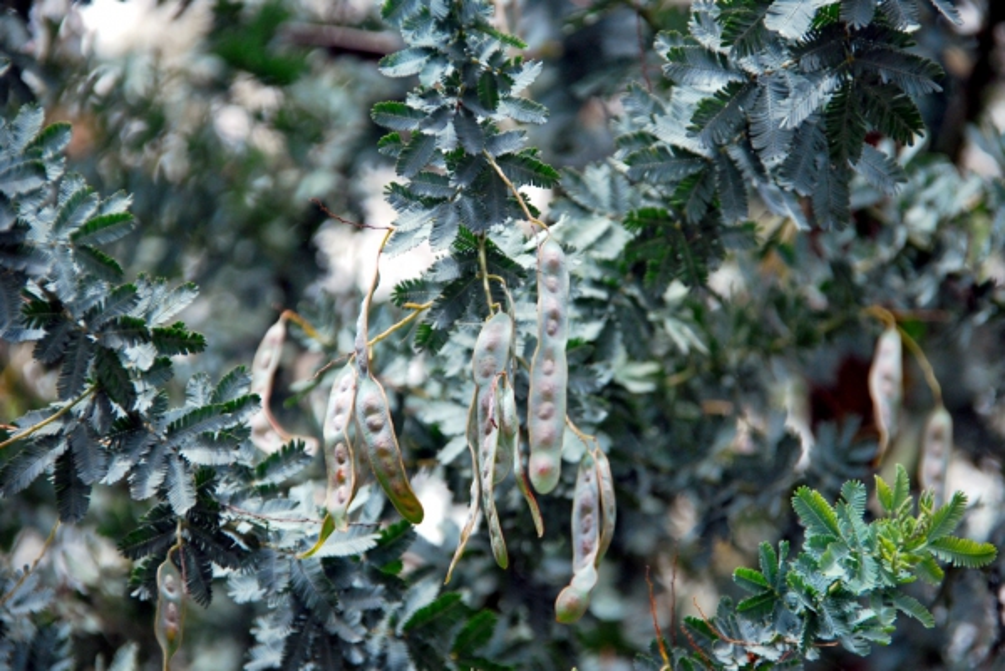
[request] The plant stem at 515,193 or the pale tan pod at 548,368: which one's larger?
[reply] The pale tan pod
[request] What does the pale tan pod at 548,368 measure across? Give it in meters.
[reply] ~0.009 m
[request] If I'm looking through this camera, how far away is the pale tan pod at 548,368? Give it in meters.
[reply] ~0.410 m
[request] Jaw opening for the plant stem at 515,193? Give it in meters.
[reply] ~0.002 m
